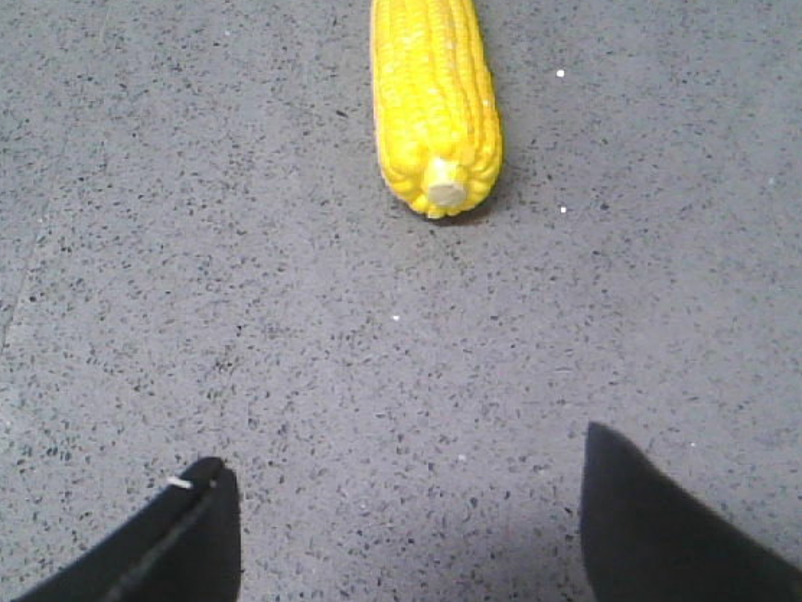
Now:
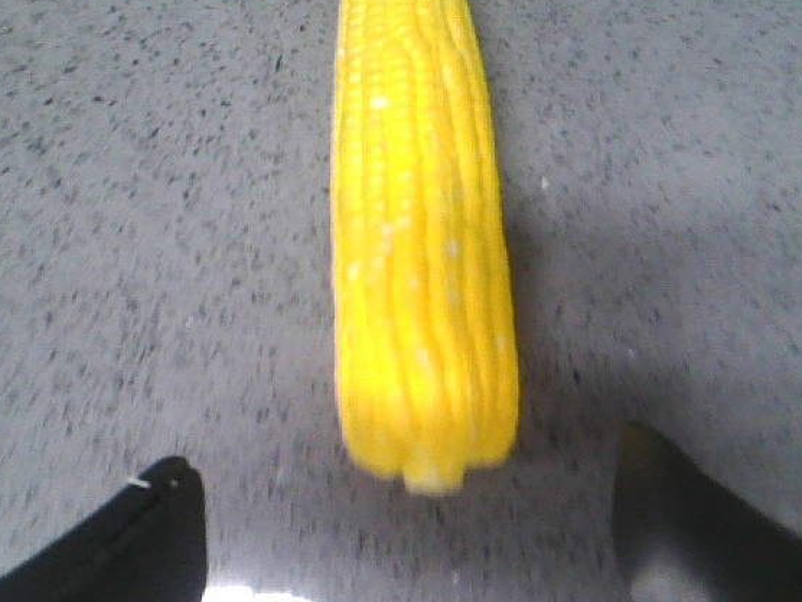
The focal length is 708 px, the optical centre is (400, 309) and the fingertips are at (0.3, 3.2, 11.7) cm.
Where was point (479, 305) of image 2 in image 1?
[471, 80]
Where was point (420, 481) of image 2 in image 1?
[434, 179]
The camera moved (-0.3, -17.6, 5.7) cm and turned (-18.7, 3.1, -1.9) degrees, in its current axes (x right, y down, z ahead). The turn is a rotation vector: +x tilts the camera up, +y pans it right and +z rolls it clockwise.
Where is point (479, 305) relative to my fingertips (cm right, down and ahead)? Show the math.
Same point in image 1: (471, 80)
Lens distortion: small
With the camera's turn undone = (471, 80) rotated by (18.7, -3.1, 1.9) degrees = (455, -213)
Shift in y = -213 - 305 = -518 px
Pixels from centre = -213 - 309 = -522 px
Depth = (focal length * move down - pixels from centre * move ahead) / shift = (708 * (-17.6) - (-522) * 5.7) / (-518) = (-12460.8 - (-2975.4)) / (-518) = -9485.4 / (-518) = 18.3 cm
Right of the camera = (x - centre x) * depth / focal length = (479 - 400) * 18.3 / 708 = 2.0 cm
Down from the camera = (y - centre y) * depth / focal length = (305 - 309) * 18.3 / 708 = -0.1 cm
From the fingertips = (right, down, depth) - fingertips = (2.0, -0.1, 18.3) - (0.3, 3.2, 11.7) = (1.7, -3.3, 6.6) cm
If I closed now, would that point be between the fingertips? no
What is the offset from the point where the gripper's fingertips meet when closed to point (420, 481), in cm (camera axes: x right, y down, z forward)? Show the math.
Same point in image 1: (434, 179)
Lens distortion: small
With the camera's turn undone = (434, 179) rotated by (18.7, -3.1, 1.9) degrees = (406, -84)
Shift in y = -84 - 481 = -565 px
Pixels from centre = -84 - 309 = -393 px
Depth = (focal length * move down - pixels from centre * move ahead) / shift = (708 * (-17.6) - (-393) * 5.7) / (-565) = (-12460.8 - (-2240.1)) / (-565) = -10220.7 / (-565) = 18.1 cm
Right of the camera = (x - centre x) * depth / focal length = (420 - 400) * 18.1 / 708 = 0.5 cm
Down from the camera = (y - centre y) * depth / focal length = (481 - 309) * 18.1 / 708 = 4.4 cm
From the fingertips = (right, down, depth) - fingertips = (0.5, 4.4, 18.1) - (0.3, 3.2, 11.7) = (0.2, 1.2, 6.4) cm
If I closed now, would that point be between the fingertips? no
